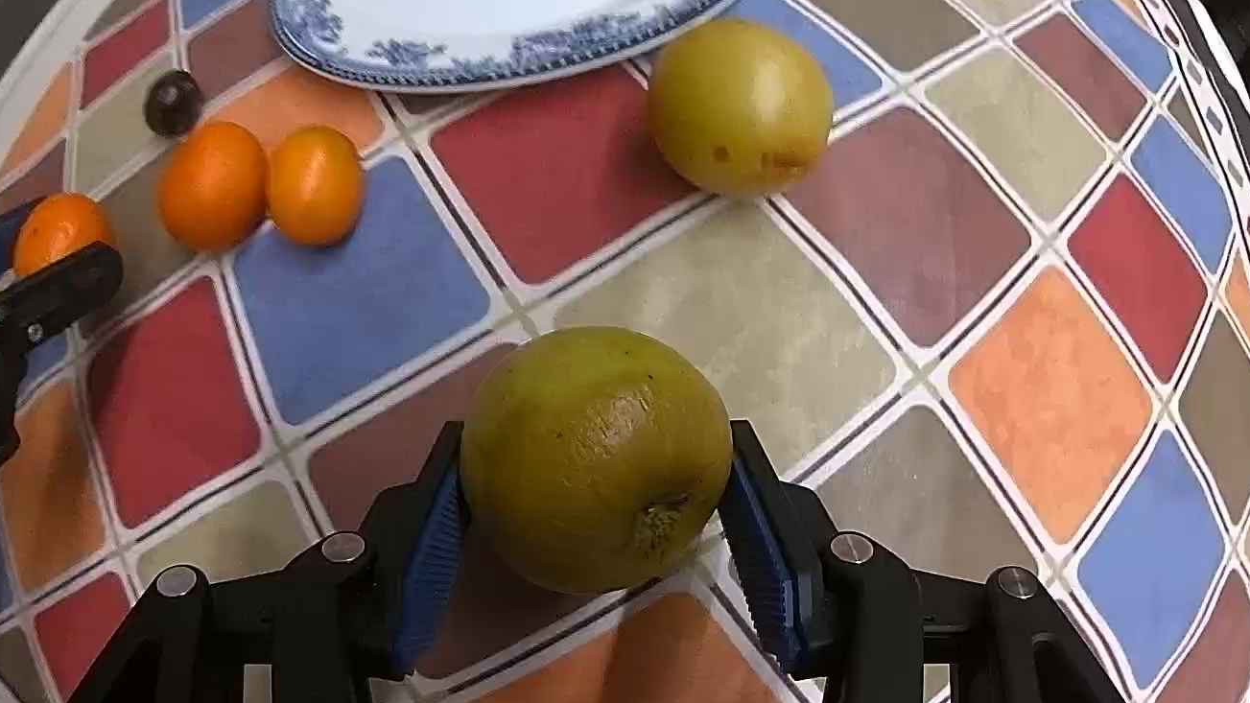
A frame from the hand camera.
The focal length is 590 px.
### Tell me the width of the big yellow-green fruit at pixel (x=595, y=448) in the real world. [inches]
1.8in, roughly.

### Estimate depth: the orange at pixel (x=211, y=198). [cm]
Estimated at 14.6cm.

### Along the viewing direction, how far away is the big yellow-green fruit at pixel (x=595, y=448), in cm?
9.0cm, roughly.

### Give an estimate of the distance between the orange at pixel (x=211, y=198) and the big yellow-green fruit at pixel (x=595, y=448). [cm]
About 13.5cm.

